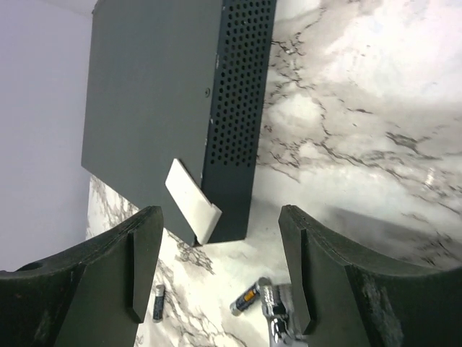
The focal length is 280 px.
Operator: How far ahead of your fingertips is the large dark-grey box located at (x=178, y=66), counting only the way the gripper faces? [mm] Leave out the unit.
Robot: 117
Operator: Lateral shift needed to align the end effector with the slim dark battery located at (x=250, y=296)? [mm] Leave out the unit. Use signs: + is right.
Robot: +18
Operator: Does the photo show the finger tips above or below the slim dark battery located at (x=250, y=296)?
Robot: above
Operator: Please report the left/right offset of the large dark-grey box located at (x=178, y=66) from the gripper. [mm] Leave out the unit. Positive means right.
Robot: -34
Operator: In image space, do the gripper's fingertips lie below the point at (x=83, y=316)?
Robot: no
